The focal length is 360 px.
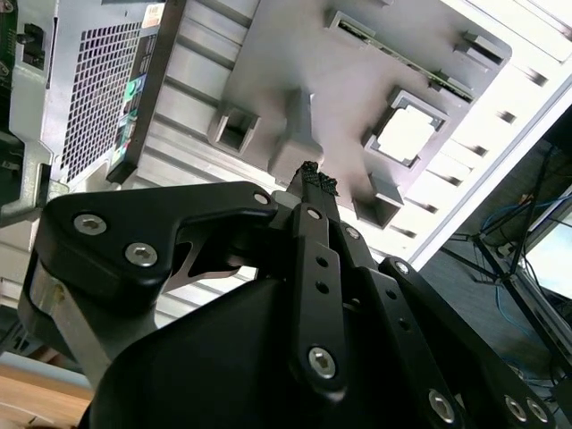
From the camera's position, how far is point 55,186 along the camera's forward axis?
0.749 ft

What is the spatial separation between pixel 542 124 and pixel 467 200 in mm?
102

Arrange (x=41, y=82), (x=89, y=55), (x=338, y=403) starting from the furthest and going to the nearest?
(x=89, y=55), (x=41, y=82), (x=338, y=403)

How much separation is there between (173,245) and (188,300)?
0.444 metres

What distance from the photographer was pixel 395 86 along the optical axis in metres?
0.329

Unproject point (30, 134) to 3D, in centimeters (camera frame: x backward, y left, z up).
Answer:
(-19.2, 13.9, 4.3)

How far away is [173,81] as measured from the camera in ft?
1.118

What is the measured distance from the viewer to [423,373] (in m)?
0.071

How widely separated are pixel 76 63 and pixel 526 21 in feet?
1.151

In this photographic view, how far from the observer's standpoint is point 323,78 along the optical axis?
0.328m

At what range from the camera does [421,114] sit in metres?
0.328

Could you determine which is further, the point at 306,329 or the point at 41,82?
the point at 41,82

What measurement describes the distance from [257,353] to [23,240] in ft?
0.784

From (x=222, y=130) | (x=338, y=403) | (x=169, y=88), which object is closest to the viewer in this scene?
(x=338, y=403)

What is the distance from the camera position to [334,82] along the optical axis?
330 mm

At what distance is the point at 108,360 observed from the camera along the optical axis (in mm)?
63

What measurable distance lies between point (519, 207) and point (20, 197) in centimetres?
136.8

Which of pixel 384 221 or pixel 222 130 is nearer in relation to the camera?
pixel 222 130

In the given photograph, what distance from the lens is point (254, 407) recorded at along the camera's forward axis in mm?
58

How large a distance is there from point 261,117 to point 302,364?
0.314 metres

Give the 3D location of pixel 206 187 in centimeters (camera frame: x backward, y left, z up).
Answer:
(-10.5, 2.3, 0.8)

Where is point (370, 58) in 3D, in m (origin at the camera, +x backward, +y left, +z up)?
(-0.317, -0.077, 0.139)
